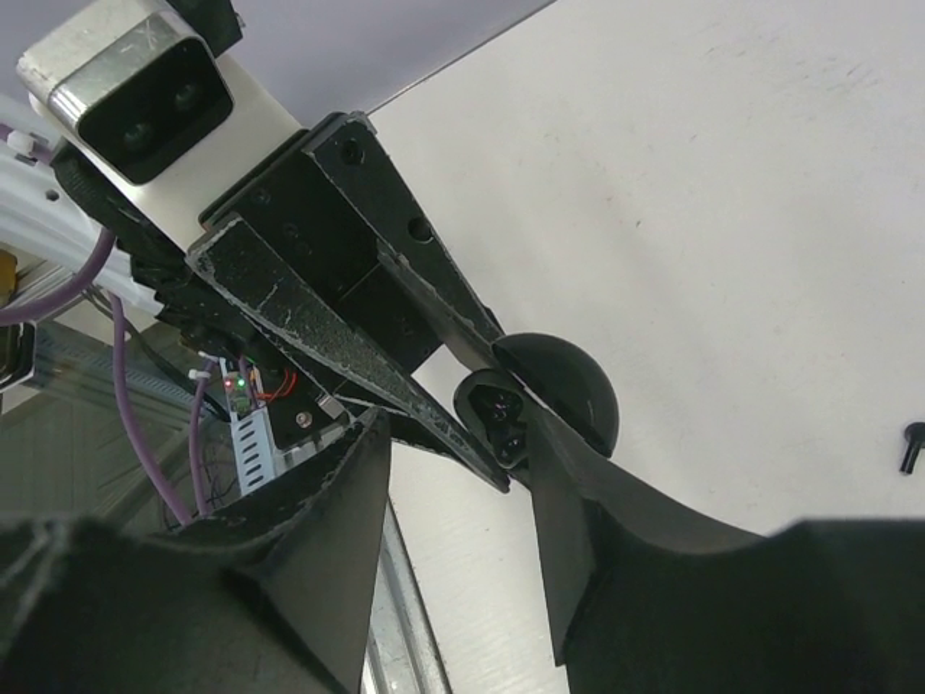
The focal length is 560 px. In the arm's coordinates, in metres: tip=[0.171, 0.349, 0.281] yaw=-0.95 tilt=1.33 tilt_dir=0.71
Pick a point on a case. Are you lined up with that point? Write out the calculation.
Case: pixel (499, 409)
Going straight down, the gripper lands at: (487, 440)
Gap right in the picture ≈ 0.006 m
Gap up in the picture ≈ 0.008 m
Picture right, in the arm's axes = (cos(yaw), sin(yaw)) = (cos(-0.95), sin(-0.95)) = (0.582, -0.813)
Picture up, in the arm's axes = (-sin(yaw), cos(yaw)) = (0.813, 0.582)
Move = gap right * picture right + gap up * picture up = 0.006 * (0.582, -0.813) + 0.008 * (0.813, 0.582) = (0.010, 0.000) m
New position = tip + move = (0.171, 0.349) + (0.010, 0.000) = (0.181, 0.349) m
Length of the move = sqrt(0.010^2 + 0.000^2) = 0.010 m
Lined up (within 0.02 m)? 0.010 < 0.02, so yes
